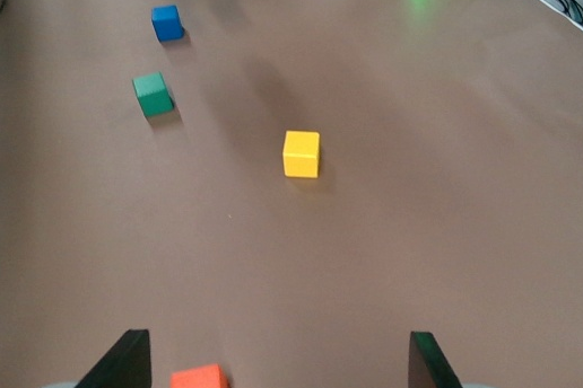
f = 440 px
1. width of the yellow cube at <302, 142>?
It's about 52 millimetres across.
2. The blue cube at <166, 20>: how wide?
Approximately 54 millimetres.
3. Which of these two is further from the camera: the yellow cube at <302, 142>, the blue cube at <166, 20>?
I'd go with the blue cube.
